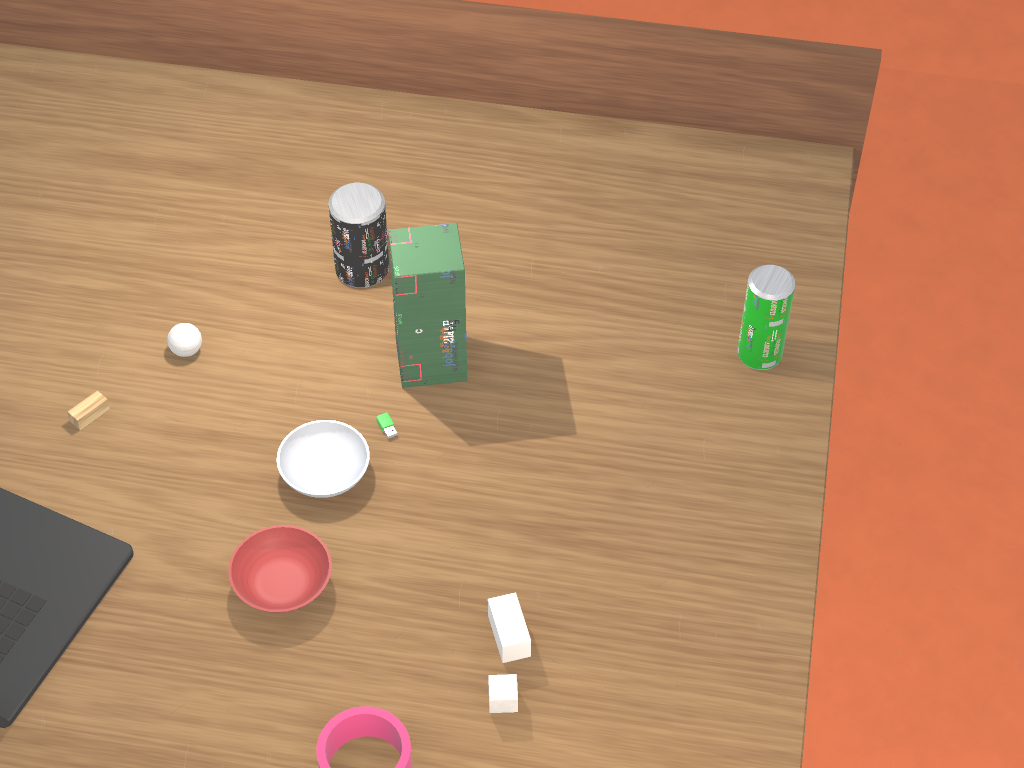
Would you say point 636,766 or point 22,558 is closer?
point 636,766

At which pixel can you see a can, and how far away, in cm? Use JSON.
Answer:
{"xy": [359, 234], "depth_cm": 226.2}

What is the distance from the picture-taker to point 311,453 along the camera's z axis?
2.184m

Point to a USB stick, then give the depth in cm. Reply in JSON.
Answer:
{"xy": [386, 425], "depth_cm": 220.3}

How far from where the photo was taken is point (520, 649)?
2.011m

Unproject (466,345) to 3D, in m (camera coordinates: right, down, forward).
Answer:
(-0.052, -0.044, 2.202)

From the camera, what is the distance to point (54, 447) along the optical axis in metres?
2.193

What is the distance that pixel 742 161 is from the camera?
2477 millimetres

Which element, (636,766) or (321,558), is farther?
(321,558)

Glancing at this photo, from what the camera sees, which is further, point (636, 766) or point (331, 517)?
point (331, 517)

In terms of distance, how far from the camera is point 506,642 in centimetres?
200.0

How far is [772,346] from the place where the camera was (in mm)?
2229

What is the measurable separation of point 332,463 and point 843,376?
114.6 centimetres

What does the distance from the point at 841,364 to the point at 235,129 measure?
3.571 ft

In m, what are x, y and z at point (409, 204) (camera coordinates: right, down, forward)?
(-0.129, -0.225, 2.428)

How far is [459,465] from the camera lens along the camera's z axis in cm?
218.0

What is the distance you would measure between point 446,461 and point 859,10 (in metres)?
1.763

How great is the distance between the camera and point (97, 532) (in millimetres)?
2108

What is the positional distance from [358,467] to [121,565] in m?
0.281
